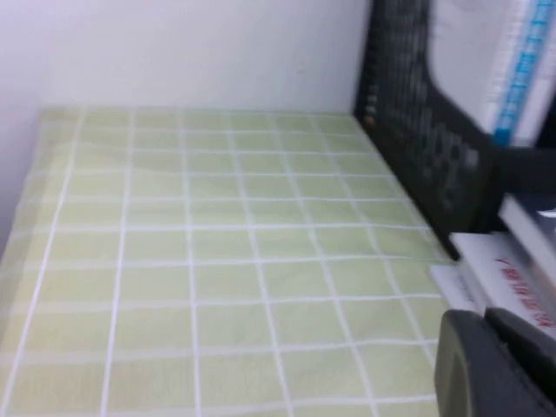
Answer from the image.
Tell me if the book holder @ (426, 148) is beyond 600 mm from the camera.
no
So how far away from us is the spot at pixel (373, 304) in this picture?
372 mm.
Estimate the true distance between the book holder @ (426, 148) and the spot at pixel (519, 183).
Best guess: 103 mm.
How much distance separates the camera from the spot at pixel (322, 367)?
I'd estimate 320 mm.
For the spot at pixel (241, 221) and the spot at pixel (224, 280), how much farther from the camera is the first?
Depth difference is 60 mm.
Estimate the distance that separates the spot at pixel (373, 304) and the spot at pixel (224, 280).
It comes to 106 mm.
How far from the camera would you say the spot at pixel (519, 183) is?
The depth is 384 mm.
